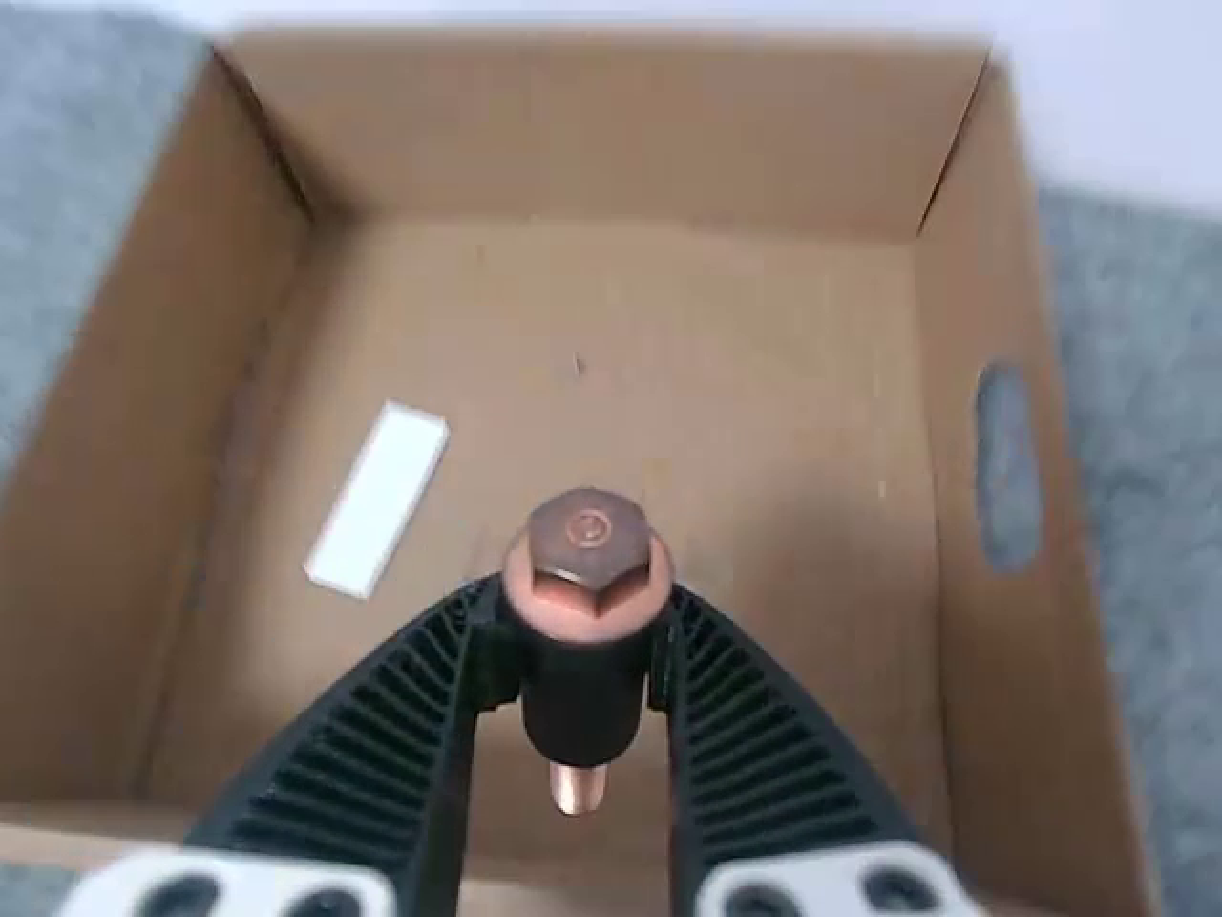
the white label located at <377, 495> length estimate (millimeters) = 52
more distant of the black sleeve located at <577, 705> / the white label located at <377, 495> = white label
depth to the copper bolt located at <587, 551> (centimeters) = 11
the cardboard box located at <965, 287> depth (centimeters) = 22
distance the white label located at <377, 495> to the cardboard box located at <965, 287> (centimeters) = 16
